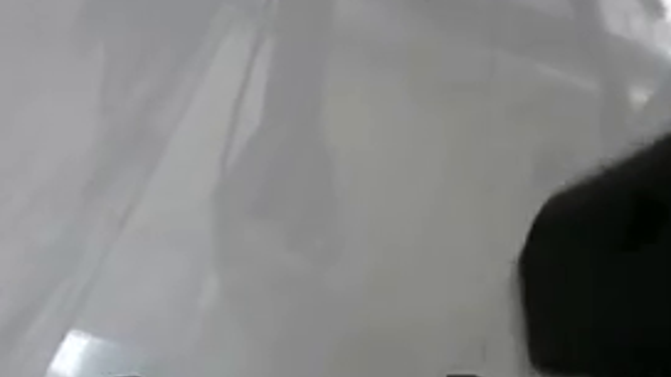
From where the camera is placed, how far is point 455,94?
0.985 feet

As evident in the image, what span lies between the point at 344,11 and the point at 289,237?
5.16 inches

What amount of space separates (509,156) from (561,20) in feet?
0.387

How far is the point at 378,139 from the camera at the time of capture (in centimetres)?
26.4

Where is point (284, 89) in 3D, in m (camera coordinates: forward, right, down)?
(0.267, -0.017, -0.032)

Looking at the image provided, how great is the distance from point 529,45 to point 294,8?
0.332 ft

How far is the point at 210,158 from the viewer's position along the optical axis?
0.229 meters

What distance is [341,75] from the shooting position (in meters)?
0.284

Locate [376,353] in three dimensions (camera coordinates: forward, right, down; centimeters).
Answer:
(19.6, 0.9, 4.0)

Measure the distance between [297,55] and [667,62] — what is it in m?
0.181

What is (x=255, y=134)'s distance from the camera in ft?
0.803

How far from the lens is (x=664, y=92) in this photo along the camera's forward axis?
0.356 meters

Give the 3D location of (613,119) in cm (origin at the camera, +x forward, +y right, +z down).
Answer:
(32.4, 10.3, -2.5)

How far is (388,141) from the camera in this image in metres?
0.264

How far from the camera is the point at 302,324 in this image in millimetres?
194

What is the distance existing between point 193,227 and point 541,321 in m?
0.122

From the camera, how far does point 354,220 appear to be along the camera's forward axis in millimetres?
230

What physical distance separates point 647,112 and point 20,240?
25.3 centimetres
